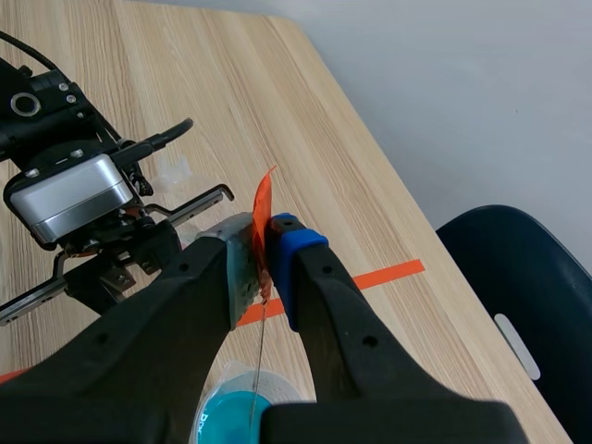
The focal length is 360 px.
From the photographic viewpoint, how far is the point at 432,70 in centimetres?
87.3

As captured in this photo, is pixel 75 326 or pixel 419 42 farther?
pixel 419 42

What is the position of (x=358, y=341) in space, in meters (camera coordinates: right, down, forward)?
(0.010, 0.022, 0.066)

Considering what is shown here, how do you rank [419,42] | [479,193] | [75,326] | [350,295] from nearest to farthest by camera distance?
[350,295] → [75,326] → [419,42] → [479,193]

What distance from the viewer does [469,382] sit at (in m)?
0.456

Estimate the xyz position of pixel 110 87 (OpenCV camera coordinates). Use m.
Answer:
(-0.295, -0.205, 0.553)

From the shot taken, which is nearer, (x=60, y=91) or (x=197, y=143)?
(x=60, y=91)

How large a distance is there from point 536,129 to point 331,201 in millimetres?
700

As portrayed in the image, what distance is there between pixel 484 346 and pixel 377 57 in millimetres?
689

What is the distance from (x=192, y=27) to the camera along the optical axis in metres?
0.711

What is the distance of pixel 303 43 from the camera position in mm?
805

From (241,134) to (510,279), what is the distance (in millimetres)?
493

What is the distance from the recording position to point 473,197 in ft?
3.752

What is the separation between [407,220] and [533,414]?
1.010 feet

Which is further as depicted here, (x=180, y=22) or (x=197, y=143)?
(x=180, y=22)

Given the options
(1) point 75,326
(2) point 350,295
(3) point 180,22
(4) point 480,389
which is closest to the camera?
(2) point 350,295

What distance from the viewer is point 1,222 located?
39.2cm

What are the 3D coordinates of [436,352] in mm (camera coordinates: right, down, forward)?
(175, 172, 466)

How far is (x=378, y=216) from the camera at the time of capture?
0.572 metres

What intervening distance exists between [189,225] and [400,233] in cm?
31.7

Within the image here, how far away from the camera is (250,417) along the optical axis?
1.145 ft

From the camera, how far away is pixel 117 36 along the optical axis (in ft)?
2.050

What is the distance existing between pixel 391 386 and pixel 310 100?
0.686 m
